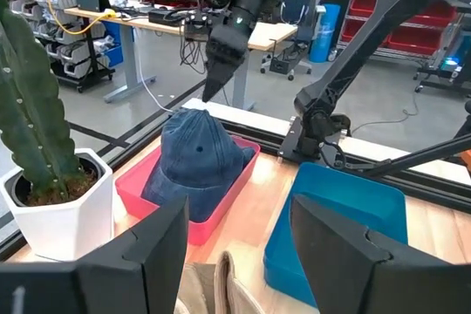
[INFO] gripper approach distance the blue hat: 14 in
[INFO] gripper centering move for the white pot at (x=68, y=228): Left 8 in; down 6 in
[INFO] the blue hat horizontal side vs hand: Left
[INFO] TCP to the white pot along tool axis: 9 in
